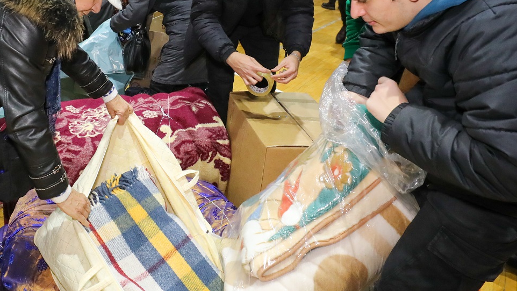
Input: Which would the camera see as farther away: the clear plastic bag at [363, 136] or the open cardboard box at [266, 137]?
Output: The open cardboard box
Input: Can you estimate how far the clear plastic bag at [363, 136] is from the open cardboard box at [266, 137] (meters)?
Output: 0.606 m
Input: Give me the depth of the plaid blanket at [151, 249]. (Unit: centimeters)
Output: 179.1 cm
